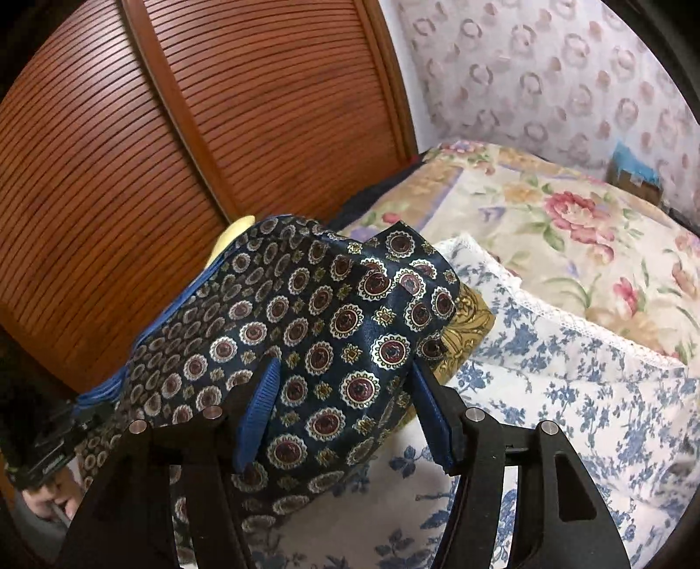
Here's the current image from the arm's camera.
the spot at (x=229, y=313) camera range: 178 millimeters
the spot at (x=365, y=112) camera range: 784 millimeters
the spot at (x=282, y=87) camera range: 568 millimeters
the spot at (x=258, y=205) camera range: 678 millimeters
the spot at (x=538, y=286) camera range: 457 millimeters
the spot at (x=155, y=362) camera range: 176 millimeters
